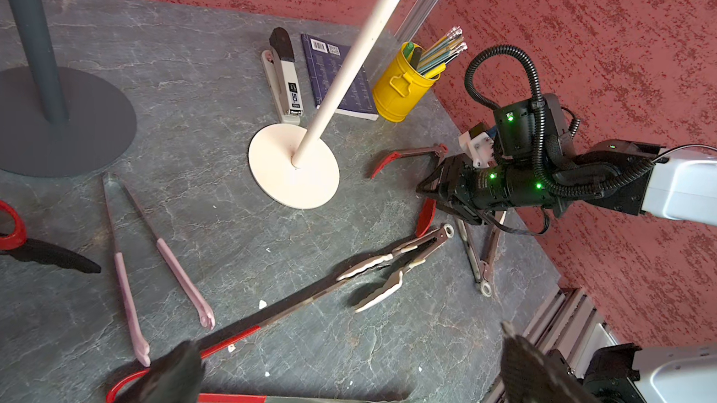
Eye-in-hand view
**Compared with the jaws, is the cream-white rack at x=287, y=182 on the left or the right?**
I'd say left.

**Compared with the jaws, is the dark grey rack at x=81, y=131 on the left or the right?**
I'd say left.

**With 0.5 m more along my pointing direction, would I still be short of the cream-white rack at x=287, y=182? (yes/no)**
No

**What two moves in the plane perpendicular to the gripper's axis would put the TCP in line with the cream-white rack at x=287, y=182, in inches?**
It's 3.5 in to the left and 4.4 in down in the gripper's frame.

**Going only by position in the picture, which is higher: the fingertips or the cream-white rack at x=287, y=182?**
The cream-white rack at x=287, y=182 is higher in the picture.

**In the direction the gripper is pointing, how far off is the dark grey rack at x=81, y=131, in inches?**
About 10.2 in along the axis.

